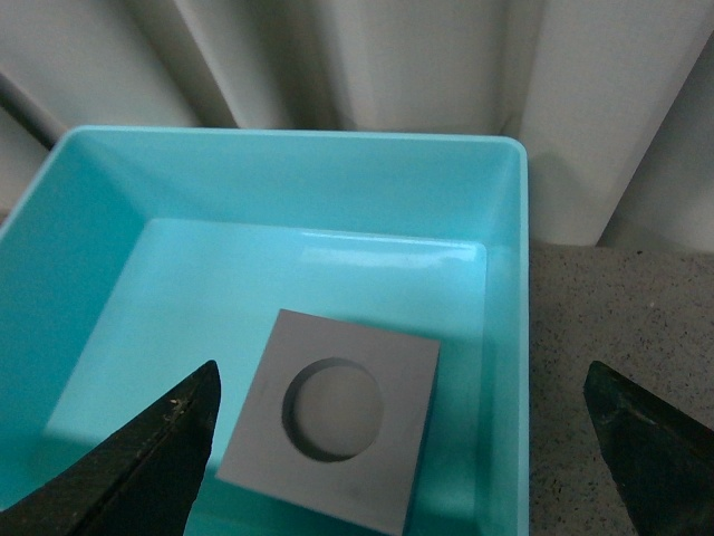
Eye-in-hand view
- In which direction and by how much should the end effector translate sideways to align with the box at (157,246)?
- Estimate: 18 cm to the left.
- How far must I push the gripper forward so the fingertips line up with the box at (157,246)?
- The box at (157,246) is 27 cm ahead.
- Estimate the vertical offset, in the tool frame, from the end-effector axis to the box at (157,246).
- The gripper should go 10 cm down.
